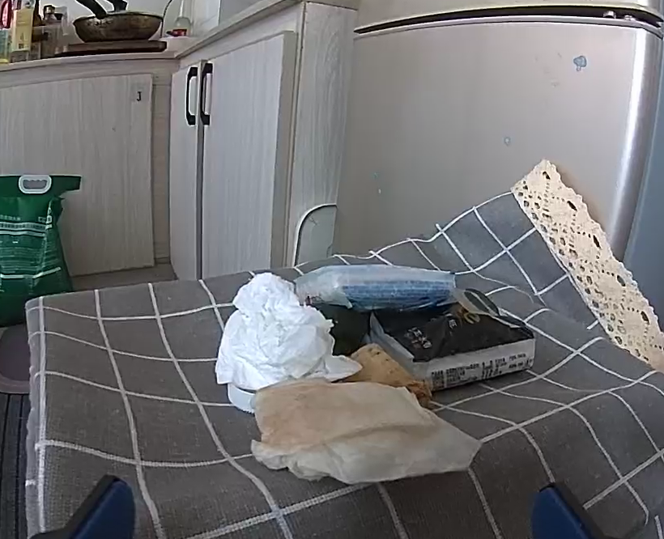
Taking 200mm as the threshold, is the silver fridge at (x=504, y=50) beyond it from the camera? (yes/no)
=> Yes
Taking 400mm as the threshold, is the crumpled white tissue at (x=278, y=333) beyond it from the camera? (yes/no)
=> No
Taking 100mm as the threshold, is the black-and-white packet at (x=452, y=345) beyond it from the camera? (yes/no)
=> Yes
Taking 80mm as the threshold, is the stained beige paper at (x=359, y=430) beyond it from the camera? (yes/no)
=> Yes
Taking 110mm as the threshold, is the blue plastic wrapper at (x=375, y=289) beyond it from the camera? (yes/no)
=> Yes
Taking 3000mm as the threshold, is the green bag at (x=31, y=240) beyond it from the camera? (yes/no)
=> No
